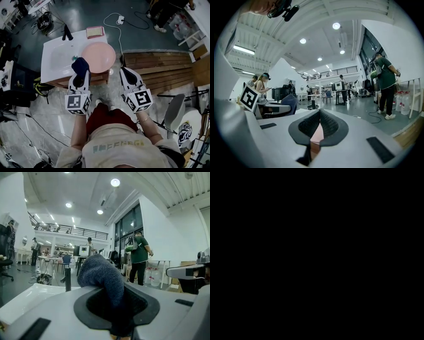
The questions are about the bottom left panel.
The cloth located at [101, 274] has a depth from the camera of nine centimetres.
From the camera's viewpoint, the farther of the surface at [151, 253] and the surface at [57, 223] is the surface at [57, 223].
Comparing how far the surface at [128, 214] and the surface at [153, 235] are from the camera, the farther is the surface at [128, 214].
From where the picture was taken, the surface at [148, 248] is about one hundred thirty-two centimetres away.
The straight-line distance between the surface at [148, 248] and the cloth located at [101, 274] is one hundred sixty-three centimetres.
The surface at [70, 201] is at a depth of three hundred sixty-four centimetres.
